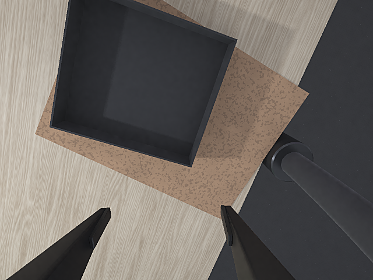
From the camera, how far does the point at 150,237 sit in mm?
515

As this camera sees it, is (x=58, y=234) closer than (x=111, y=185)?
No

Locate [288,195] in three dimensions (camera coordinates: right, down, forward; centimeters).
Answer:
(68.1, 37.1, 143.9)

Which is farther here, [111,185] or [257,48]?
[111,185]

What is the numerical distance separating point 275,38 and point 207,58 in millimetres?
129

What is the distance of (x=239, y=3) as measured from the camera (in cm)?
37.7

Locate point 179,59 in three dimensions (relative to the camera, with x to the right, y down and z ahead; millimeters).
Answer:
(-12, -147, 396)

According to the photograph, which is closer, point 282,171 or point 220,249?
point 282,171

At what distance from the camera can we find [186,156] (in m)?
0.449

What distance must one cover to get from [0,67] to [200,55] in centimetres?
36.3

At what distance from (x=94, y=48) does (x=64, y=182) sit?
0.282m

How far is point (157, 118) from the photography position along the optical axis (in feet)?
1.397

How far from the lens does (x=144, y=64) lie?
39.5 cm

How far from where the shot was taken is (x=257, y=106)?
430 mm

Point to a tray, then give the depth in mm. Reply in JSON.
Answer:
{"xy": [138, 78], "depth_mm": 402}

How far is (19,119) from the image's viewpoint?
420 mm

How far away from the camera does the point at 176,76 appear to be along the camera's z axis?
0.404 metres

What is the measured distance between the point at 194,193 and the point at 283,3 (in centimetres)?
40.4
